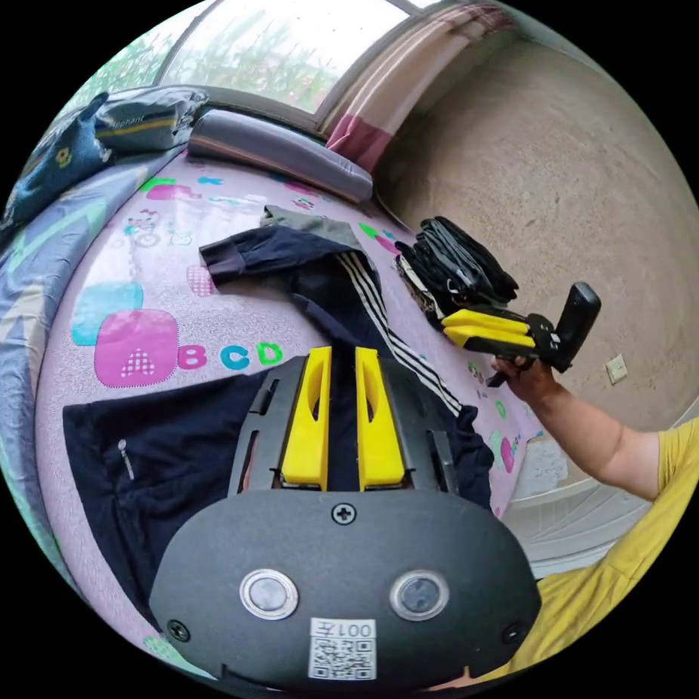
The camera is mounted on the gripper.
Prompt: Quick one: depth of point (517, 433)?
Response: About 73.9 centimetres.

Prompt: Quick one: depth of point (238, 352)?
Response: About 29.2 centimetres.

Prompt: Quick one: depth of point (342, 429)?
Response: About 31.1 centimetres.

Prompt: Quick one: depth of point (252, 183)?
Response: About 61.3 centimetres.

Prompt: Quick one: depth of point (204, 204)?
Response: About 41.4 centimetres.

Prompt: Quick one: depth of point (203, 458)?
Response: About 18.5 centimetres.

